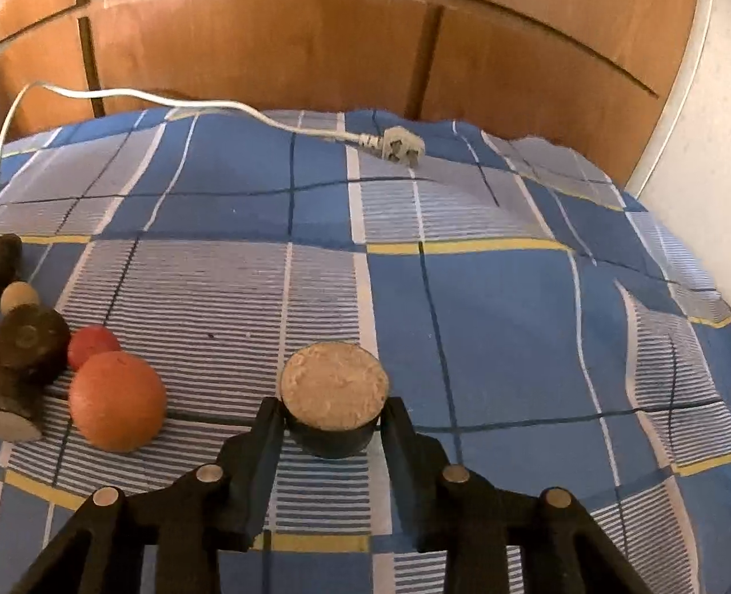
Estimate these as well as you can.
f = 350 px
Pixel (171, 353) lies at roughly 5.5 inches from the camera.
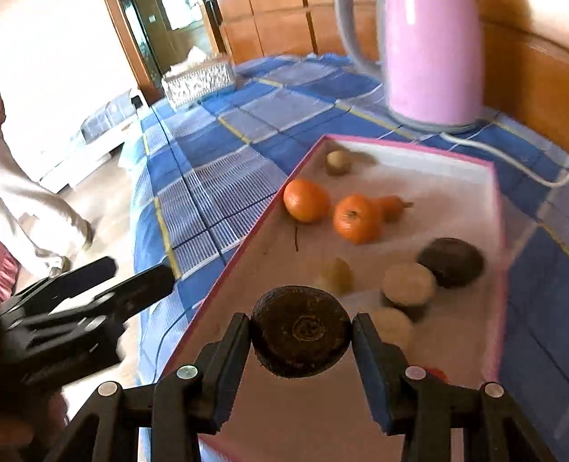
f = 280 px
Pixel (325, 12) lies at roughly 22.1 inches from the camera.
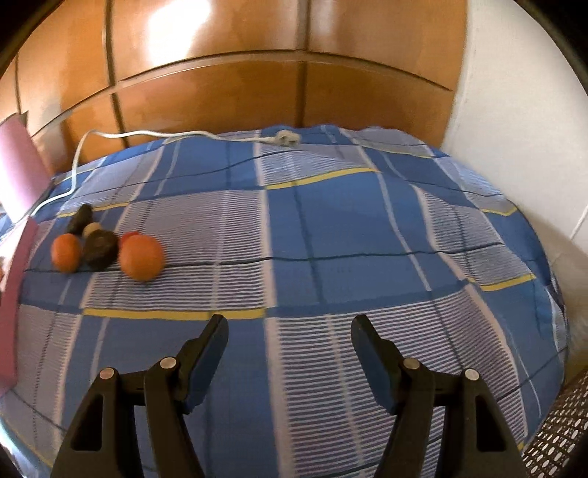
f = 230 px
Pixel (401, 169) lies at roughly 12.0 inches from the camera.
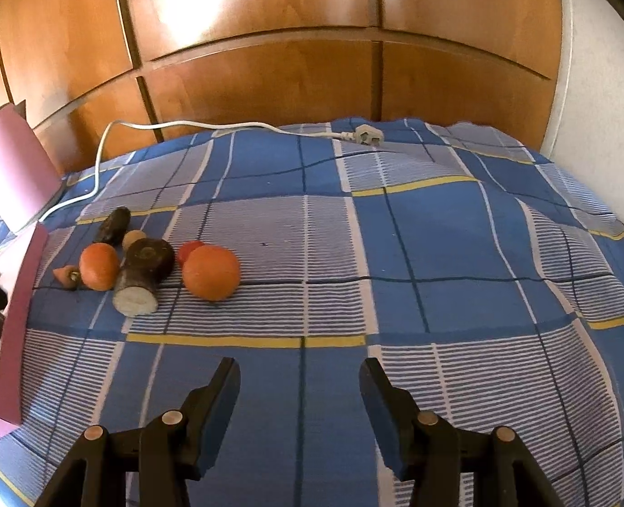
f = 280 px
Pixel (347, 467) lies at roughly 4.0 inches from the camera.
